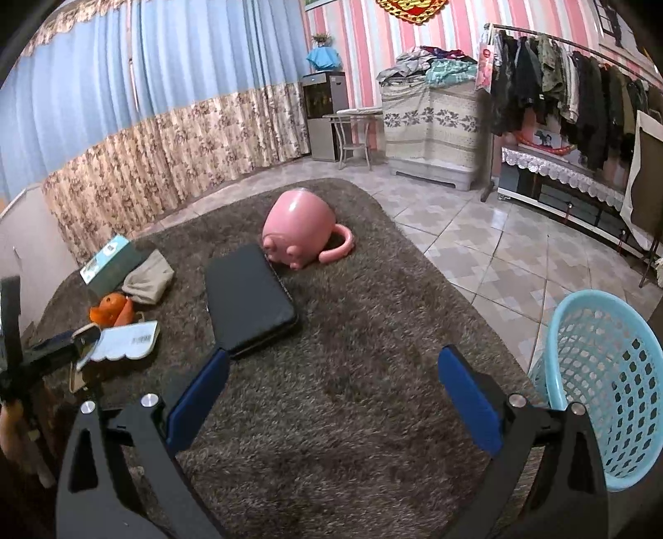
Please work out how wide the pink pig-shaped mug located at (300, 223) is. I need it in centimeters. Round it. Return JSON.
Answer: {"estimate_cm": 9}
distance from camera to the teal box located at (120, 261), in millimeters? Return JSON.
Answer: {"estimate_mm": 311}
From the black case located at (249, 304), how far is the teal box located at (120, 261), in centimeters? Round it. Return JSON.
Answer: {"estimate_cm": 28}
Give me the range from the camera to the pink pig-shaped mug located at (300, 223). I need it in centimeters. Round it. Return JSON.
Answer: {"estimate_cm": 27}
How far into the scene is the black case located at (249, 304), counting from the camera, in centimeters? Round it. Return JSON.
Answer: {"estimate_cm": 24}
